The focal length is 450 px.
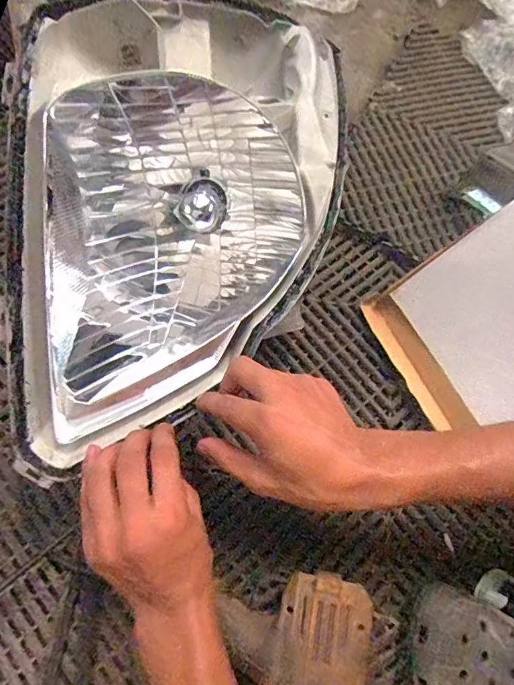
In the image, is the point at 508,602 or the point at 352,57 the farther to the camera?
the point at 352,57

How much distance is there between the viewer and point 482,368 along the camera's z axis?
452 mm

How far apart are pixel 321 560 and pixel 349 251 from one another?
342 mm

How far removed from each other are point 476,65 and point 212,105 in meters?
0.462

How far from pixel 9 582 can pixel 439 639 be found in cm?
36.7

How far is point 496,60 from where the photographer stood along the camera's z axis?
630mm

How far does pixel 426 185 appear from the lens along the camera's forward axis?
55.7cm

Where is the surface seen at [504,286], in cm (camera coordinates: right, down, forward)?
(23.9, -5.3, 42.9)

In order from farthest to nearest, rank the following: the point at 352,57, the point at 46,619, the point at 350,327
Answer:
the point at 352,57 → the point at 350,327 → the point at 46,619

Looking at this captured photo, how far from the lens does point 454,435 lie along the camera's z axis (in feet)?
1.084

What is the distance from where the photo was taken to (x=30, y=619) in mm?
384

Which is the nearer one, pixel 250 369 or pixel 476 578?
pixel 250 369

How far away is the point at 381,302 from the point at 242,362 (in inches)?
8.89

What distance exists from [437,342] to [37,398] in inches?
15.13

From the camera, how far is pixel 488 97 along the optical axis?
61.8cm

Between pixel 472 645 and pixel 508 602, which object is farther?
pixel 508 602

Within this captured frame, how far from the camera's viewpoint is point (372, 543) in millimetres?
444

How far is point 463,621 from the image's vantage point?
36.9 centimetres

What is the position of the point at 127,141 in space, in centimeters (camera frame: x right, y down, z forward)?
(-11.2, -17.4, 39.0)

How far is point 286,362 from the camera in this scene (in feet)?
1.611

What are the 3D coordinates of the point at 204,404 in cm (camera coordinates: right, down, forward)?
(-4.1, 4.9, 35.7)

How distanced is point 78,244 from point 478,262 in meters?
0.370

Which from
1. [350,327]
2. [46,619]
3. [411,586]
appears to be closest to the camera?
[46,619]
